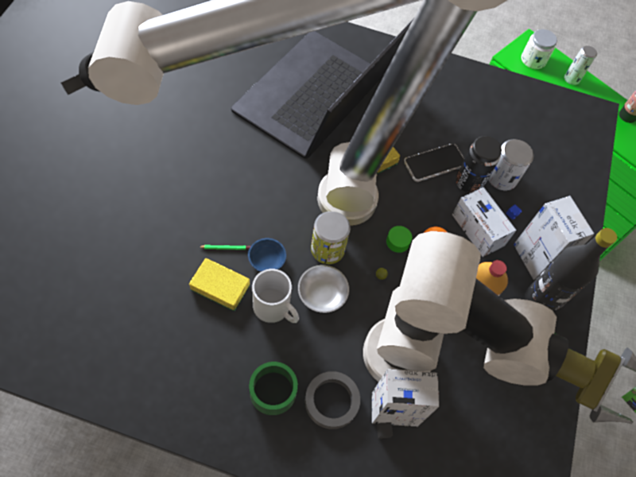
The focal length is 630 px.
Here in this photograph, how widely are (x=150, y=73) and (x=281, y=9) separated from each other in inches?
8.38

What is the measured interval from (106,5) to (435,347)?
4.114 feet

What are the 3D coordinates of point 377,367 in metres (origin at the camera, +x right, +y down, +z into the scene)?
(0.116, 0.254, 1.238)

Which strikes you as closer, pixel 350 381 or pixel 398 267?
pixel 350 381

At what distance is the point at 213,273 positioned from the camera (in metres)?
1.31

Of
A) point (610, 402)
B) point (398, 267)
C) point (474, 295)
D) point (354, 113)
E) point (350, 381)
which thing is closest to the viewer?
point (474, 295)

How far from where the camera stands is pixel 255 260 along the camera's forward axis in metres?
1.36

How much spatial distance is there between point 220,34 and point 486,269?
0.68 metres

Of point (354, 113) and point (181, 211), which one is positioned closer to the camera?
point (181, 211)

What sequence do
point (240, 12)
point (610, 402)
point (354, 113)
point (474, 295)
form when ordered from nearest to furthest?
point (240, 12), point (474, 295), point (354, 113), point (610, 402)

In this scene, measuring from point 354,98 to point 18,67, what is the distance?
0.83 meters

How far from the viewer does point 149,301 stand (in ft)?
4.27

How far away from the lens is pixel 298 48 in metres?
1.64

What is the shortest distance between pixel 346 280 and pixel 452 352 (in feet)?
0.87

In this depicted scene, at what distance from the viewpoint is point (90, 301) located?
1292 millimetres

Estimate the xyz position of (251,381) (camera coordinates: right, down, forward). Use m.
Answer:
(-0.126, 0.270, 1.193)

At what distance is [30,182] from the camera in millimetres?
1410

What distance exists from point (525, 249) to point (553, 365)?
1.187 ft

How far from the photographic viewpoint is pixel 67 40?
5.285 feet

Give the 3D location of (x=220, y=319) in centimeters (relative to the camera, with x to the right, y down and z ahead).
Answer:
(-20.0, 16.7, 129.5)

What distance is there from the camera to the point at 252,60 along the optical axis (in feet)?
5.34

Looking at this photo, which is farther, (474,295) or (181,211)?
(181,211)

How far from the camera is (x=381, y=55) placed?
137.8 centimetres
